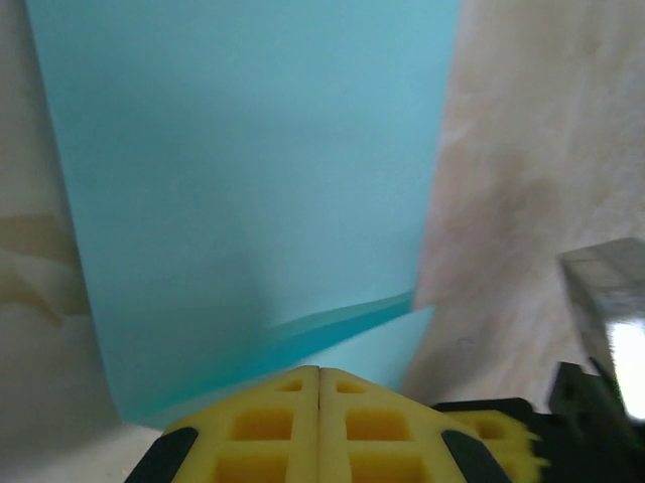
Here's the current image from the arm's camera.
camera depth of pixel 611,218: 29 centimetres.
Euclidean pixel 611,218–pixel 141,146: 33 centimetres.
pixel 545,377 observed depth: 30 centimetres.
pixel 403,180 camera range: 12 centimetres.
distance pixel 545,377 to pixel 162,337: 31 centimetres.
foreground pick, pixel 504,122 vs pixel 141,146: Pixel 141,146.
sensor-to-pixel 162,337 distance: 9 centimetres.
